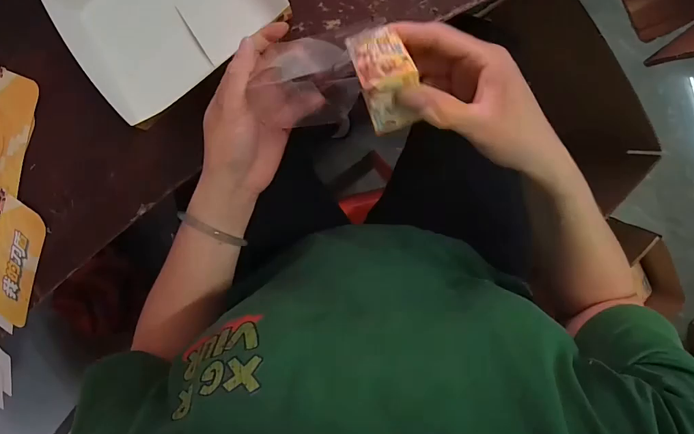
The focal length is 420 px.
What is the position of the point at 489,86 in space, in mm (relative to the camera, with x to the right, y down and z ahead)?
(91, -84, 249)

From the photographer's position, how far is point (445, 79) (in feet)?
0.958

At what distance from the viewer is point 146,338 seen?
1.138 ft

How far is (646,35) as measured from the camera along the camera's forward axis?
1.330 ft

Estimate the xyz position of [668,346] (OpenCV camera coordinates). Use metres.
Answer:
(0.240, 0.099, 0.237)

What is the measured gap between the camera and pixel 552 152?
0.268 m

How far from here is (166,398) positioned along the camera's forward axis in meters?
0.241

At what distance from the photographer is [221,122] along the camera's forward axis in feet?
0.993

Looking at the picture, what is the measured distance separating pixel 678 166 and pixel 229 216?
1303 mm

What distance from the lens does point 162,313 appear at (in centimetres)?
34.6

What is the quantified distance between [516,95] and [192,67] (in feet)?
1.050

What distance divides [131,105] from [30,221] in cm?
23.6

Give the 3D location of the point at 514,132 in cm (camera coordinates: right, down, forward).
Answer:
(10.9, -5.5, 25.4)

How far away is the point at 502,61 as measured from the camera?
9.84 inches

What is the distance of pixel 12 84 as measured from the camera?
399 mm
